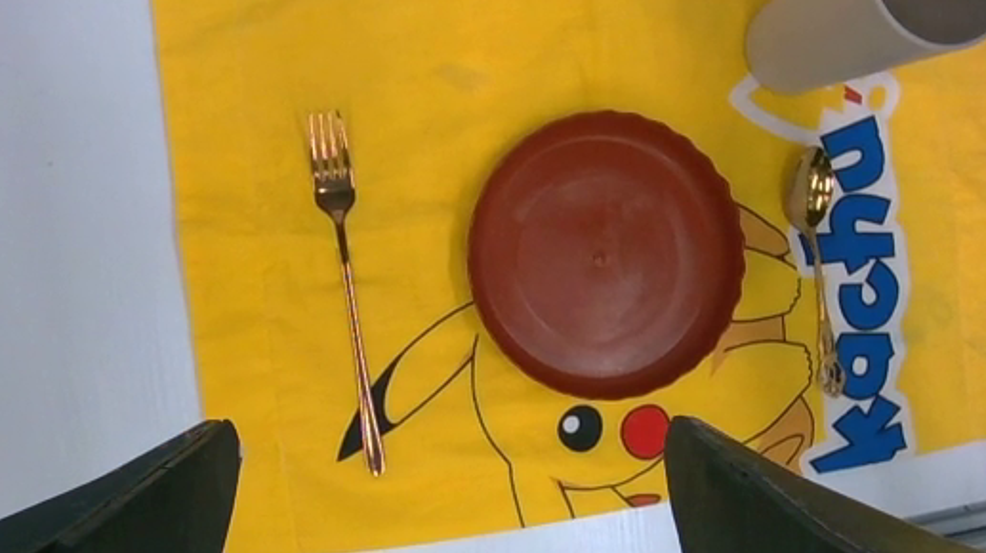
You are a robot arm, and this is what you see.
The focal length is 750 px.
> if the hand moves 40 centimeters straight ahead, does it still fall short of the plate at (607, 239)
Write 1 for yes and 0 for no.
0
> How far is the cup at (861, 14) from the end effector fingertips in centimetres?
About 35.0 centimeters.
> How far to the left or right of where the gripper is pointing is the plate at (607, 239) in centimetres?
It's 9.8 centimeters to the right.
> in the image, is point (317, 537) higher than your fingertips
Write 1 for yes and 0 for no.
0.
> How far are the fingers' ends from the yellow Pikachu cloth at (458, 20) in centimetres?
roughly 36.6 centimeters
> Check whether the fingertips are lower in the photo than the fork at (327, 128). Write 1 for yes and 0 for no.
1.
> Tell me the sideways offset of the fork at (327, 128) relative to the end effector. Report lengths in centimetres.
7.3 centimeters to the left or so.
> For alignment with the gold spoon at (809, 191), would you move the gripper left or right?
That's right.
